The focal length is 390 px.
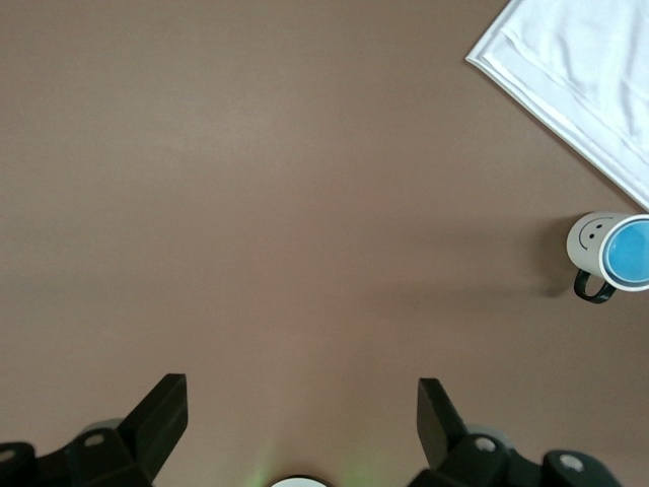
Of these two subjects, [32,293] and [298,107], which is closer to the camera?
[298,107]

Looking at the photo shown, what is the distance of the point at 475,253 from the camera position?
1.865 feet

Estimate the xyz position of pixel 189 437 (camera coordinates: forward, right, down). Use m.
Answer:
(0.642, -0.228, 0.312)

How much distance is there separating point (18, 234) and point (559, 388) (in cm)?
86.2

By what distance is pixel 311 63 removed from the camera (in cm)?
53.1

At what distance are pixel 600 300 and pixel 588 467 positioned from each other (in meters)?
0.524

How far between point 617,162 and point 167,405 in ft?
2.047

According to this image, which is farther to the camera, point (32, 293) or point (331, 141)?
point (32, 293)

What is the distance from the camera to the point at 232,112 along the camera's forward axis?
548 mm

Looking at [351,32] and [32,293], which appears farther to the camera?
[32,293]

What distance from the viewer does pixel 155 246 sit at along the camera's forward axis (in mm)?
589

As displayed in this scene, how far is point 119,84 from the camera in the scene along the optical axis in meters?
0.549

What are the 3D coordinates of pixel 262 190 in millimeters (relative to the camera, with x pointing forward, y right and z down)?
(565, -94, -83)

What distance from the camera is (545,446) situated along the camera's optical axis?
61.3 cm

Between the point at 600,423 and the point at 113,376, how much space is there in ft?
2.542

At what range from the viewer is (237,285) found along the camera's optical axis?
0.592m

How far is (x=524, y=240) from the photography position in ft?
1.842

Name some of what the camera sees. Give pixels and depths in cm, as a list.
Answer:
- mug (589, 238): 50.2 cm
- blue cup (631, 254): 47.4 cm
